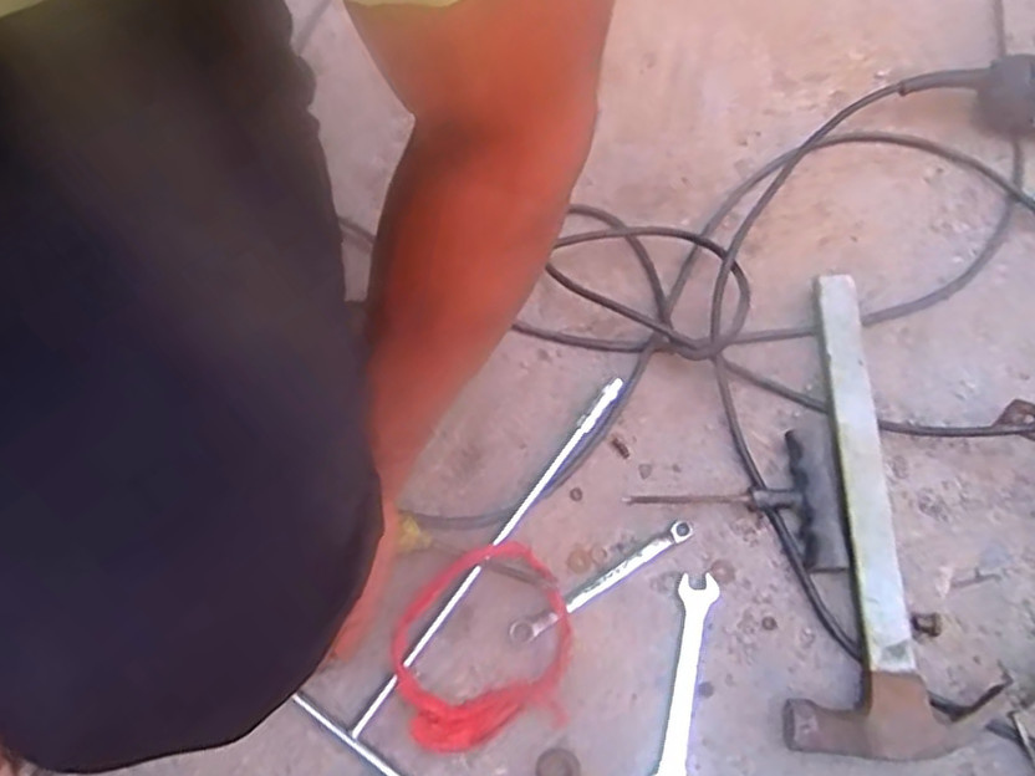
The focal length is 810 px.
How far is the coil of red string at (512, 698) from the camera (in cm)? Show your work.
Edge pixels: (481, 546), (481, 744)
Real size across the line of sight: about 12.2 cm
Size in pixels = 744 - 546 = 198 px
Distance from the camera = focal length * real size / size in pixels = 810 * 12.2 / 198 = 49.9 cm
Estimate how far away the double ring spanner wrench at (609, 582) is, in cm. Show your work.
Edge pixels: (510, 640), (691, 525)
Real size across the line of sight: about 13.8 cm
Size in pixels = sqrt((691 - 510)^2 + (640 - 525)^2) = 214 px
Distance from the camera = focal length * real size / size in pixels = 810 * 13.8 / 214 = 52.2 cm
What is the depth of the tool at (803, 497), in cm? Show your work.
Edge pixels: (627, 499), (842, 499)
Real size across the line of sight: about 14.4 cm
Size in pixels = 842 - 627 = 215 px
Distance from the camera = focal length * real size / size in pixels = 810 * 14.4 / 215 = 54.3 cm
